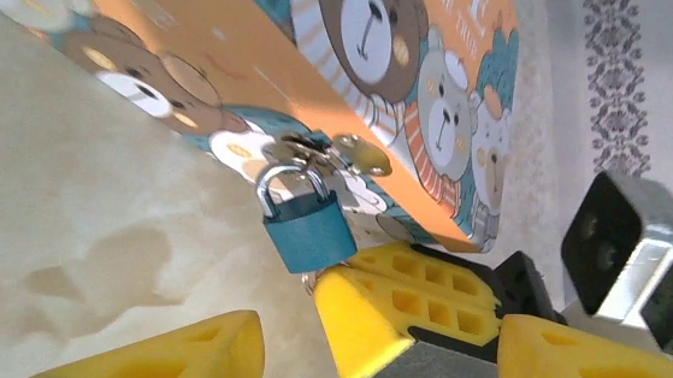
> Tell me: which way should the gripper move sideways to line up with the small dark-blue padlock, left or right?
left
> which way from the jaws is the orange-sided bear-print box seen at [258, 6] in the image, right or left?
left
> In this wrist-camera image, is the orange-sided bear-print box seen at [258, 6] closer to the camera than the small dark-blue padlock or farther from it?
closer
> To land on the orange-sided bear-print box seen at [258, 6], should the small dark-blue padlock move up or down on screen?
up
